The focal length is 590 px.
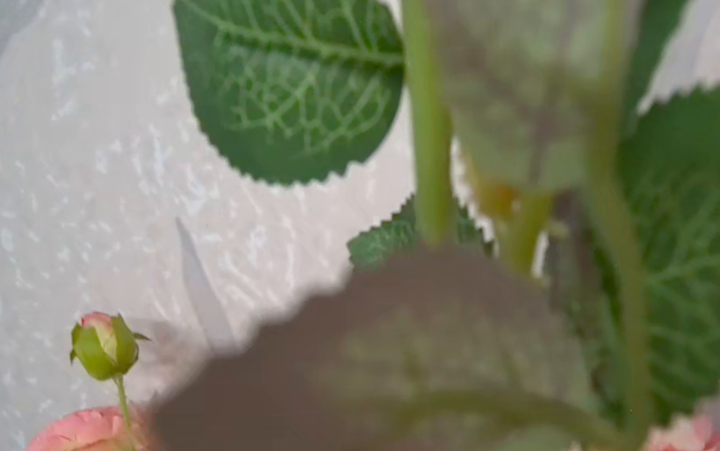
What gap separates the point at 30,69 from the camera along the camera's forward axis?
376 millimetres

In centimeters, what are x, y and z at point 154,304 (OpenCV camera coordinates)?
(-11.7, 4.7, 37.3)

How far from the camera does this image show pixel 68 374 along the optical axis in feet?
1.321

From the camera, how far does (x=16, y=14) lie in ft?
1.225

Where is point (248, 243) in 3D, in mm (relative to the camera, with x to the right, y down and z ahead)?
(-59, 12, 346)

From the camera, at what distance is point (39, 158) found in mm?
384

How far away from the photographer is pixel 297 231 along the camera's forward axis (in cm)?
33.5

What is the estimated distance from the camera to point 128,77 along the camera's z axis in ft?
1.167

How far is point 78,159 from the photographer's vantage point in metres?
0.375

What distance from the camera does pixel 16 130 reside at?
386 mm

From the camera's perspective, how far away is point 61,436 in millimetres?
315

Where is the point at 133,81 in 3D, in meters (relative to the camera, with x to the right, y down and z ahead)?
(-0.115, -0.067, 0.355)
